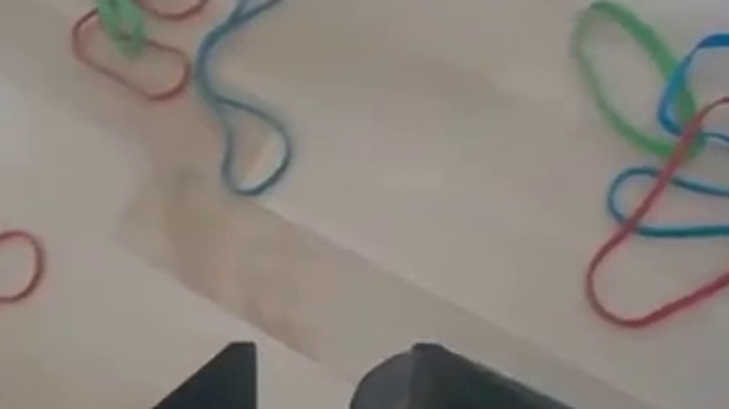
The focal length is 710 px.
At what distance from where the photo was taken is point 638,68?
30.9 centimetres

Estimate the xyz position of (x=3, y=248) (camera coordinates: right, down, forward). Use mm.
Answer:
(-177, 21, 328)

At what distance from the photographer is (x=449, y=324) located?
0.922ft

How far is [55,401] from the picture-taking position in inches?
11.56

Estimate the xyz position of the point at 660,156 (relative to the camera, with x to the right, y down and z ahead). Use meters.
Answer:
(0.112, -0.018, 0.294)

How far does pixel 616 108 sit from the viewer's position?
304mm

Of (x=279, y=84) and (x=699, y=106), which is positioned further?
(x=279, y=84)

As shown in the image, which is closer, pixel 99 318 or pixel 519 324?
pixel 519 324

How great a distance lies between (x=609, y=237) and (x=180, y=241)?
0.582 feet

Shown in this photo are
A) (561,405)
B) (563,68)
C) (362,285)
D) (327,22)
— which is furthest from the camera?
(327,22)

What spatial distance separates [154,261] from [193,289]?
25 millimetres

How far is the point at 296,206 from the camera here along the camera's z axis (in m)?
0.311

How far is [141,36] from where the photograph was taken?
35.9 cm

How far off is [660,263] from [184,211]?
196mm

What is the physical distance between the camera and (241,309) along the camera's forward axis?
0.973ft

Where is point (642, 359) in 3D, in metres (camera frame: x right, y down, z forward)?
(0.098, 0.056, 0.266)

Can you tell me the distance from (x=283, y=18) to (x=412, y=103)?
0.265ft

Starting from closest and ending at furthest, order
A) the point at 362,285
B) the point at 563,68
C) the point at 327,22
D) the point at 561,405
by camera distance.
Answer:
the point at 561,405, the point at 362,285, the point at 563,68, the point at 327,22

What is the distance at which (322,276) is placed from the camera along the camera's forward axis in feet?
0.973

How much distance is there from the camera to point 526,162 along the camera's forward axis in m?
0.301

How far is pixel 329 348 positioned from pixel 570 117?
0.136m

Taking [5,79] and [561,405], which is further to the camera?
[5,79]

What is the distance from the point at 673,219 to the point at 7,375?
287 millimetres
